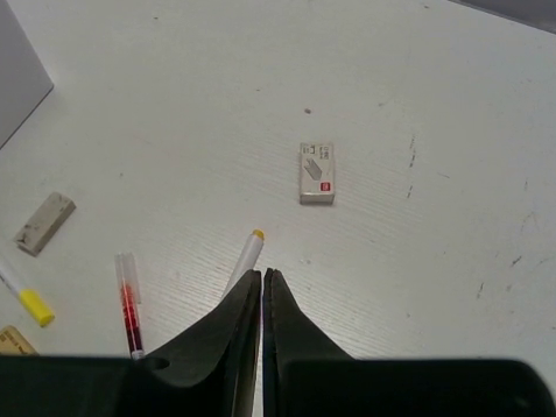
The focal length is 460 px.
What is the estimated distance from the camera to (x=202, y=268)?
37.8 centimetres

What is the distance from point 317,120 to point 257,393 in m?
0.42

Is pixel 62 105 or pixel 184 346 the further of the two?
pixel 62 105

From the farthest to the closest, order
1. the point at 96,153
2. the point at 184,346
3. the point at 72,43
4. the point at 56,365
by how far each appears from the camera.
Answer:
the point at 72,43 > the point at 96,153 > the point at 184,346 > the point at 56,365

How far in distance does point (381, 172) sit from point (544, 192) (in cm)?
15.1

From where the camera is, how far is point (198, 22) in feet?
1.68

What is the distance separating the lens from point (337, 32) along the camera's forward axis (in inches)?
19.97

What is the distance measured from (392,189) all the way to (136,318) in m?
0.25

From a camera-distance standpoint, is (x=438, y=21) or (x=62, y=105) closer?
(x=62, y=105)

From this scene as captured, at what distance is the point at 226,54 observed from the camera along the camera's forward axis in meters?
0.49

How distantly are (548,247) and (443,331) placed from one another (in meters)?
0.13

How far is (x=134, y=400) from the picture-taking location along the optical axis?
3.3 cm

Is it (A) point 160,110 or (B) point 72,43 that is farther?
(B) point 72,43

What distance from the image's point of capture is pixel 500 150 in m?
0.44

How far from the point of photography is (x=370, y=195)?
412 mm

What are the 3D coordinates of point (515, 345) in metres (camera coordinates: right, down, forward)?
(0.187, 0.108, 0.350)

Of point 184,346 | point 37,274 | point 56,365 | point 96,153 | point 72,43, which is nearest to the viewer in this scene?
point 56,365

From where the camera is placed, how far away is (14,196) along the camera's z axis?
0.41m

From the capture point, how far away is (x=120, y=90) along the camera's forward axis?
1.530 feet

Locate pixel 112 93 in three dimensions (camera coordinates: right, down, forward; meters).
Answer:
(-0.166, -0.115, 0.465)

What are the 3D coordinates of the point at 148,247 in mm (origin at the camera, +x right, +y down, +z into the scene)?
(-110, 33, 387)

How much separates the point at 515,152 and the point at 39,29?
513mm

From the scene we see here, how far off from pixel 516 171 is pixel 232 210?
0.27m
